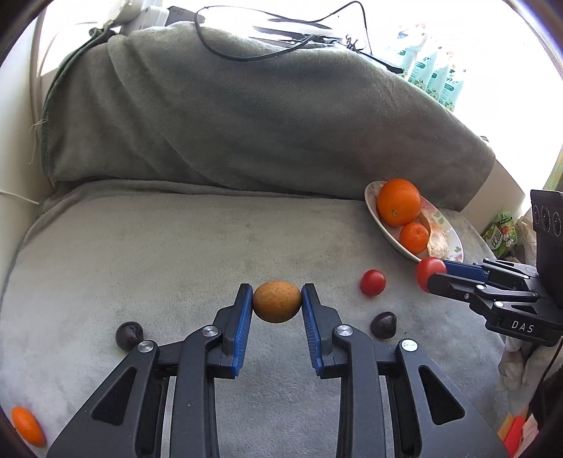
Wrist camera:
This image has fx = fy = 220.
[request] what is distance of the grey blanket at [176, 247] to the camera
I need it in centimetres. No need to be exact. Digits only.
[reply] 19
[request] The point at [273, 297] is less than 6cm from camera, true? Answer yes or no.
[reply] no
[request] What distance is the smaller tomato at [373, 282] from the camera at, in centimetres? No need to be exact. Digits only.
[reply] 18
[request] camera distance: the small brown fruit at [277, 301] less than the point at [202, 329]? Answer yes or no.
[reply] no
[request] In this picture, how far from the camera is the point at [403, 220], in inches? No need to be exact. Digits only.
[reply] 10
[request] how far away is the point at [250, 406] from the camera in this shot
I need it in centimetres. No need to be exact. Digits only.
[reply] 11
